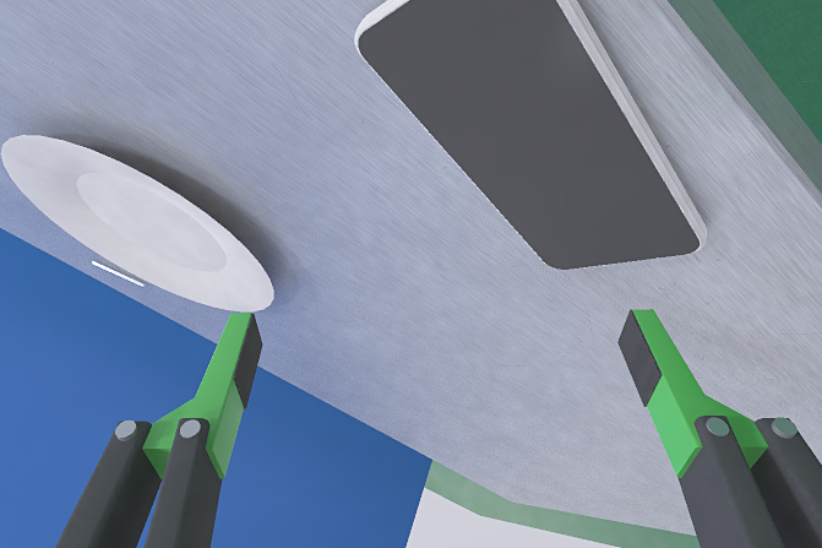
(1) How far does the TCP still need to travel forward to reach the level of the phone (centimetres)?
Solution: 6.1 centimetres
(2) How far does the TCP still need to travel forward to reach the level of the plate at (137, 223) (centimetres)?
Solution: 21.2 centimetres
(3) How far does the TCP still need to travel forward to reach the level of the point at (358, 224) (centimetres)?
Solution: 13.0 centimetres
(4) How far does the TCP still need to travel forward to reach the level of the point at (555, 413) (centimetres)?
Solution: 14.4 centimetres
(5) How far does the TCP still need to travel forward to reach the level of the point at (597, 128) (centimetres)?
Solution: 5.5 centimetres
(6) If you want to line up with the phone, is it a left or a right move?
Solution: right
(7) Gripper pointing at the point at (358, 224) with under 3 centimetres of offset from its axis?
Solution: no
